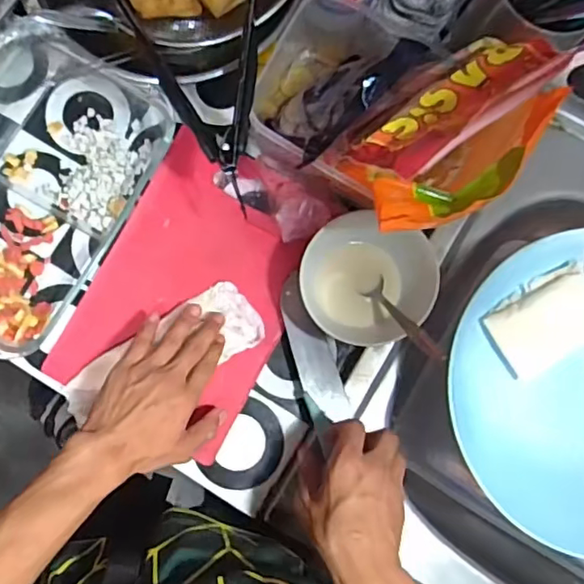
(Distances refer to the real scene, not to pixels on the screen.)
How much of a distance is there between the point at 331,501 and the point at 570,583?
38.3 cm

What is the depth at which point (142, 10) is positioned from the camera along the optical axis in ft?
1.621

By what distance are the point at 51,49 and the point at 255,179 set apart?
0.799 feet

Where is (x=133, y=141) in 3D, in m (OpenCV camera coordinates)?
(-0.161, -0.150, 0.544)

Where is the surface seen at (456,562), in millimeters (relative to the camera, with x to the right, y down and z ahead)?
(145, 250, 551)

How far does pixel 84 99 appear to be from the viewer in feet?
1.769

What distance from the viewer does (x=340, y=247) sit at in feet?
1.734

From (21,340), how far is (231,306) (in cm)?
19.8

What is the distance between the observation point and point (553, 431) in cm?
52.5

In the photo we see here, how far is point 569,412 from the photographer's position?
53.7cm

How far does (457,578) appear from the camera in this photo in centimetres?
54.7

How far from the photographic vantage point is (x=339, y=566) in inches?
15.96

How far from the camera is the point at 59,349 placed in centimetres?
50.5

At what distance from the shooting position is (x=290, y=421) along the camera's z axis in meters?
0.534

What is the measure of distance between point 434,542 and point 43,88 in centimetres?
57.9

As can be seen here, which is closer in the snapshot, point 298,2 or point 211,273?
point 298,2

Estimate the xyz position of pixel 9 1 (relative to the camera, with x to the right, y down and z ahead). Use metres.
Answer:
(-0.221, -0.227, 0.412)

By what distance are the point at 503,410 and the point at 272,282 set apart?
226mm

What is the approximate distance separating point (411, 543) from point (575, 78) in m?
0.464
